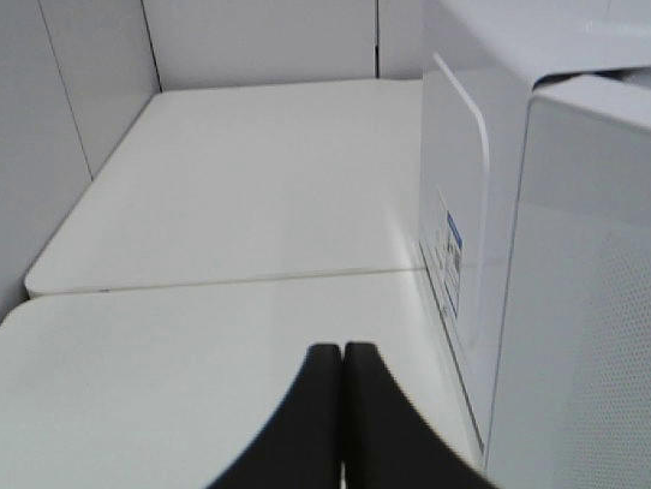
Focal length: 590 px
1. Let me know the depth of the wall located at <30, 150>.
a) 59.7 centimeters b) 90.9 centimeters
a
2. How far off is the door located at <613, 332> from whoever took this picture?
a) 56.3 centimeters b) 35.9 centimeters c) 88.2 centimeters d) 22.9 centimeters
d
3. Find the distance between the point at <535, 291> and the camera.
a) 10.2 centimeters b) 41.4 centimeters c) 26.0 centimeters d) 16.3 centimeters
c
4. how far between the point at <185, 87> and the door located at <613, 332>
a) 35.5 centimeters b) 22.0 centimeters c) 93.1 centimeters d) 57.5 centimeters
c
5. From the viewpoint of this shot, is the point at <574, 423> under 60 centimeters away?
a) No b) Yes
b
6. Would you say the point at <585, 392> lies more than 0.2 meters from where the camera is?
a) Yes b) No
a
